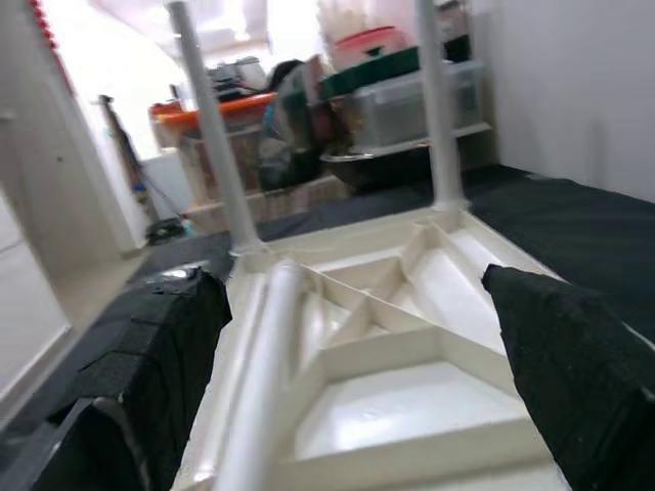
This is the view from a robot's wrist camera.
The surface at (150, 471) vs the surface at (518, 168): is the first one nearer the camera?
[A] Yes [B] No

A

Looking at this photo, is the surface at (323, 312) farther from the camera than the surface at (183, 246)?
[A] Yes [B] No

B

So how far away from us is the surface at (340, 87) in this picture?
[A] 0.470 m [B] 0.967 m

B

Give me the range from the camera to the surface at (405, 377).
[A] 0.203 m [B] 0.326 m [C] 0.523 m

B

